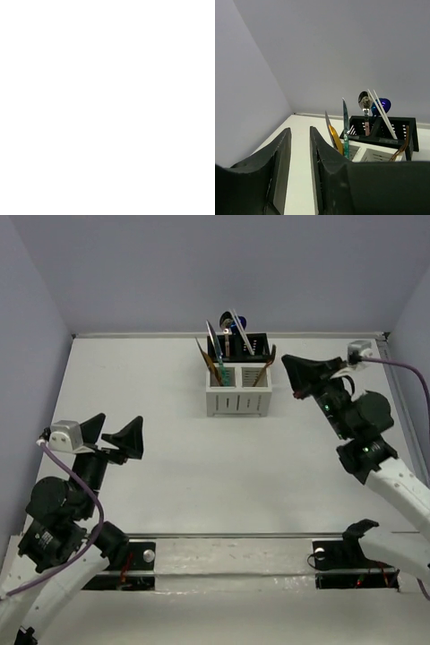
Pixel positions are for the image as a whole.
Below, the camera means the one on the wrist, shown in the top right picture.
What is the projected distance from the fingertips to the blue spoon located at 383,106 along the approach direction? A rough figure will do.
Looks like 25 centimeters.
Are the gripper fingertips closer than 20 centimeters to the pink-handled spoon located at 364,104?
No
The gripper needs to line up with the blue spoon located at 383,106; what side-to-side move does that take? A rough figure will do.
Approximately 23 centimeters to the right.
